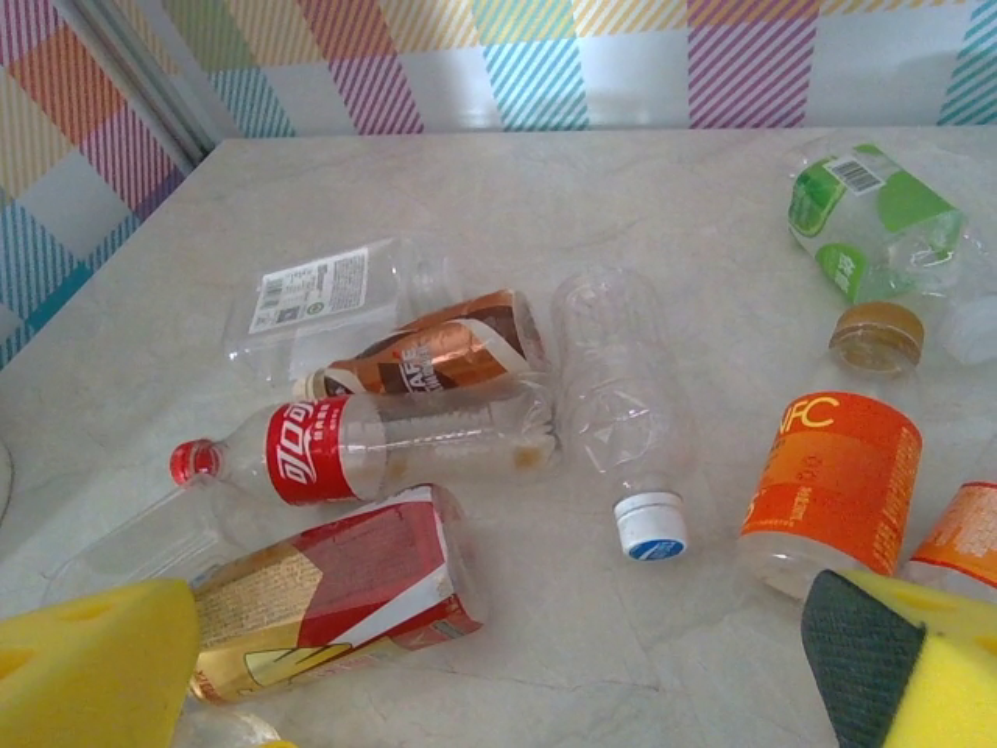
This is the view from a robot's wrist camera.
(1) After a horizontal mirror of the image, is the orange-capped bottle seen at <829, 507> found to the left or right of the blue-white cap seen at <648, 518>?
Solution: Left.
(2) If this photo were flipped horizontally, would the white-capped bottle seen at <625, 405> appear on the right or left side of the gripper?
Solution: Left.
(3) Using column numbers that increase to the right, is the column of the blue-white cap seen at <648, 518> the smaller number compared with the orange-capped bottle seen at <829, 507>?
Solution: Yes.
